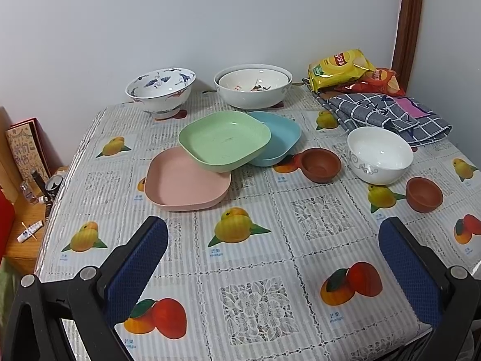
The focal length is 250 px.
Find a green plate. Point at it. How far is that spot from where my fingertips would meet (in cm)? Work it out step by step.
Where the fingertips would meet: pixel (273, 213), depth ≈ 13.1 cm
Green plate: pixel (224, 140), depth ≈ 45.1 cm
Forward = object depth − fingertip depth = 45.1 − 13.1 = 32.0 cm
Right of the fingertips ≈ -8.9 cm
Down from the fingertips ≈ -4.7 cm
Straight-line distance = √(forward² + right² + down²) = √(32.0² + (-8.9)² + (-4.7)²) = 33.5 cm
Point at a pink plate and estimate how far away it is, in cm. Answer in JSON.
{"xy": [178, 184], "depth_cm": 39.6}
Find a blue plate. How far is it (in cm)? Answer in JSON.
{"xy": [286, 133], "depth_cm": 50.9}
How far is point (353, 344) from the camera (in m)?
0.209
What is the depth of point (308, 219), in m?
0.356
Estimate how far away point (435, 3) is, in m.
0.576
